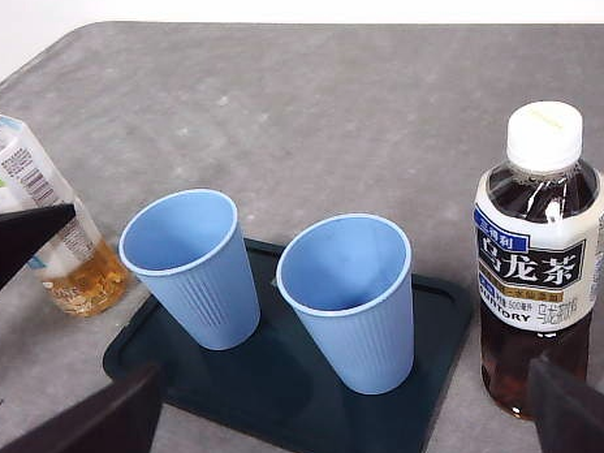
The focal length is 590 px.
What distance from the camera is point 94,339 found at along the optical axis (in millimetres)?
506

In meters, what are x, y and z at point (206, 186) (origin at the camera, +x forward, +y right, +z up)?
(0.622, -0.099, 0.041)

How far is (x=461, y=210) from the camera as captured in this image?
50.8 centimetres

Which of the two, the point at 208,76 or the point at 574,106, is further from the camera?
the point at 208,76

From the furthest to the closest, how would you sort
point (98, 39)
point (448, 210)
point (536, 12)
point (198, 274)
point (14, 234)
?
point (98, 39) > point (536, 12) > point (448, 210) > point (14, 234) > point (198, 274)

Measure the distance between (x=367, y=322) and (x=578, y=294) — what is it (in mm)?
114

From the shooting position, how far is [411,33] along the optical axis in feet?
2.459

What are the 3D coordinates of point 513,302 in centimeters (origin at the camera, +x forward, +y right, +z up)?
(28.9, 10.7, -3.9)

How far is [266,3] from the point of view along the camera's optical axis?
33.26 inches

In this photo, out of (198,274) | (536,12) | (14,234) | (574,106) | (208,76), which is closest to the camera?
(198,274)

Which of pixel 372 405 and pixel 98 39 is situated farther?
pixel 98 39

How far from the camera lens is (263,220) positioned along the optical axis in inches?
22.14

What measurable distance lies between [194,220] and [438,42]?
43.0 cm

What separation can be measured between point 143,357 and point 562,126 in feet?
1.184

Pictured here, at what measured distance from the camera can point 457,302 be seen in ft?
1.425

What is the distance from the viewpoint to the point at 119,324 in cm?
51.0

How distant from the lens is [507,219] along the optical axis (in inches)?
10.24

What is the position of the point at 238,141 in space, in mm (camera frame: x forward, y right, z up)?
(667, -70, 96)

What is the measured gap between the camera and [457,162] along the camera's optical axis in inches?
21.84

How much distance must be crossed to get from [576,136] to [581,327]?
115mm

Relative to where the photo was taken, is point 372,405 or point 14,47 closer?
point 372,405

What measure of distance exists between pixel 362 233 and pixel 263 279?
148 mm

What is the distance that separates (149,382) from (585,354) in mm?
289
